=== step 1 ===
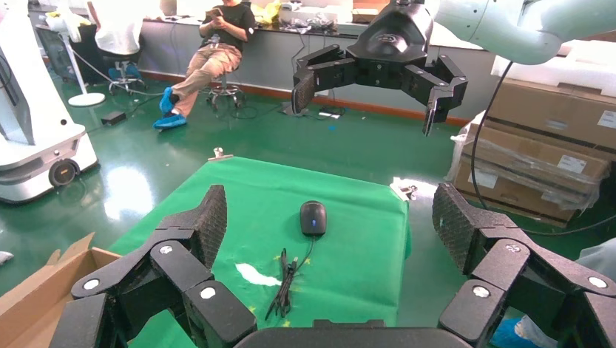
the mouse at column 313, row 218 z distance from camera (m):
0.70
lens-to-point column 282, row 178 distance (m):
0.88
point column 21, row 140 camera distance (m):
2.10
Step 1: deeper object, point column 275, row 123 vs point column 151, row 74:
point column 151, row 74
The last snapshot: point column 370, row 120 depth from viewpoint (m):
3.34
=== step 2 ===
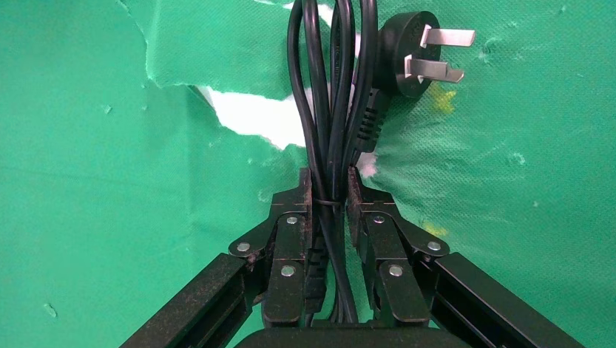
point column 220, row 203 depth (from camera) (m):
0.21
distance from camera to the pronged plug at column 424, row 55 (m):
0.14
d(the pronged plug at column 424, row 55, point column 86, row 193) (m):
0.25
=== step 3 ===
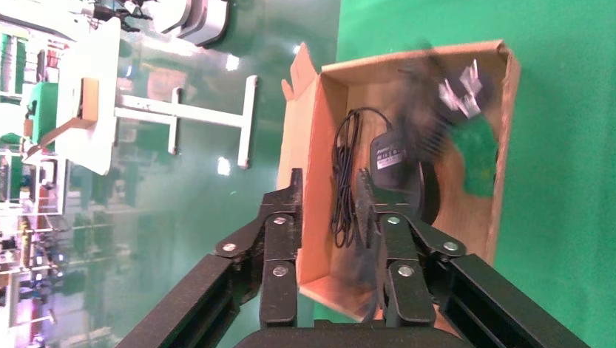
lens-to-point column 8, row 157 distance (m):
3.11
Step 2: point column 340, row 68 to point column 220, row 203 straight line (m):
0.12
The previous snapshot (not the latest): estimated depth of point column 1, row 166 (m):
0.26
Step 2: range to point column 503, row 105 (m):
0.15
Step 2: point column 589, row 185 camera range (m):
0.15
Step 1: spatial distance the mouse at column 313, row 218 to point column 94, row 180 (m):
2.28
